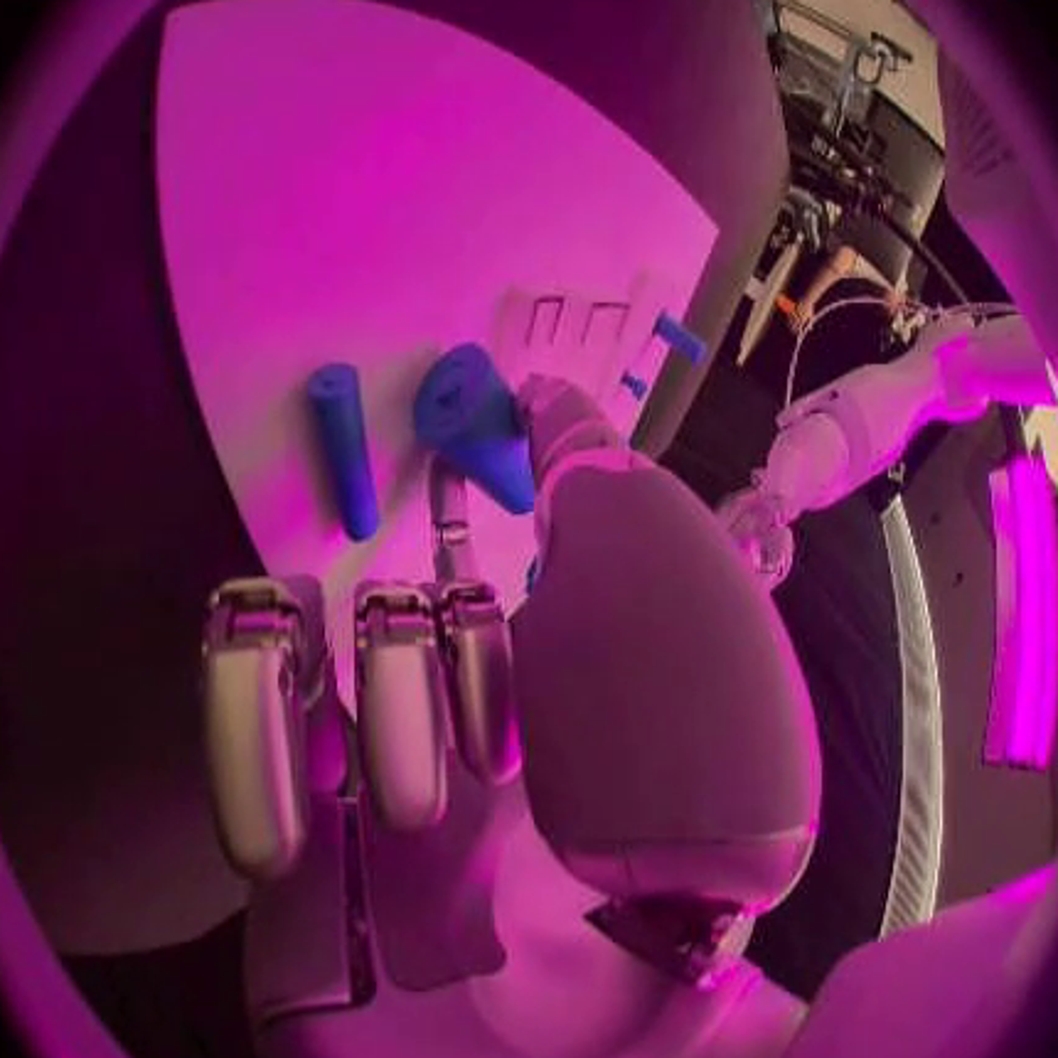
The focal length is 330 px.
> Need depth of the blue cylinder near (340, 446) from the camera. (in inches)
3.3
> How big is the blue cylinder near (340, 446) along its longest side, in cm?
5.0
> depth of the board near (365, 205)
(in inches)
2.5
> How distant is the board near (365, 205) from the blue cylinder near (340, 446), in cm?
5.4
